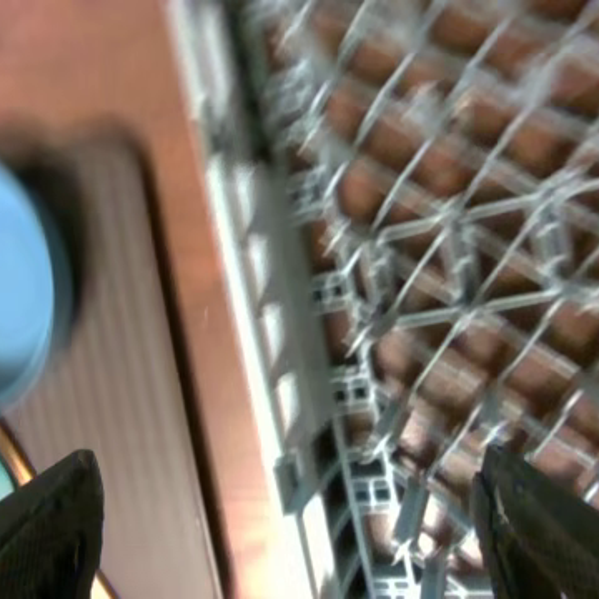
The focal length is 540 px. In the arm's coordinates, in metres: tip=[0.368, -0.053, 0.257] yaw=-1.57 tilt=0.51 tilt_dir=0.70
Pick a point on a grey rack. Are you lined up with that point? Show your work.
Grey rack: pixel (511, 172)
Spot straight below the gripper: (421, 337)
Offset right in the picture ≈ 0.050 m
Offset up in the picture ≈ 0.097 m
Picture right, in the arm's axes = (cos(yaw), sin(yaw)) = (cos(-1.57), sin(-1.57)) = (0.001, -1.000)
Picture up, in the arm's axes = (-sin(yaw), cos(yaw)) = (1.000, 0.001)
Move = offset right * picture right + offset up * picture up = 0.050 * (0.001, -1.000) + 0.097 * (1.000, 0.001) = (0.097, -0.050) m
Target = tip + move = (0.368, -0.053) + (0.097, -0.050) = (0.465, -0.103) m
Distance to move = sqrt(0.097^2 + (-0.050)^2) = 0.109 m
Lined up (within 0.02 m)? 0.109 >= 0.02, so no
